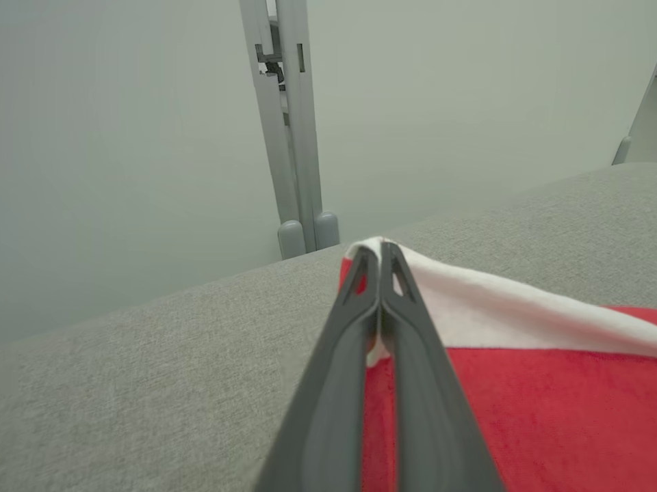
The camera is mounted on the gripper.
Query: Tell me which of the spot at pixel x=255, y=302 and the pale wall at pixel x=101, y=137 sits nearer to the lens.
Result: The spot at pixel x=255, y=302
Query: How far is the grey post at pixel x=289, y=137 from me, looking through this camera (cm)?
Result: Approx. 50.0 centimeters
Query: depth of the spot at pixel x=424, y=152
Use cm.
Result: Approx. 59.4 centimeters
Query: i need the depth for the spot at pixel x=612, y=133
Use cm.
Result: Approx. 79.3 centimeters
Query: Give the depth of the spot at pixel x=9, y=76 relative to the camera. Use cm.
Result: Approx. 35.4 centimeters
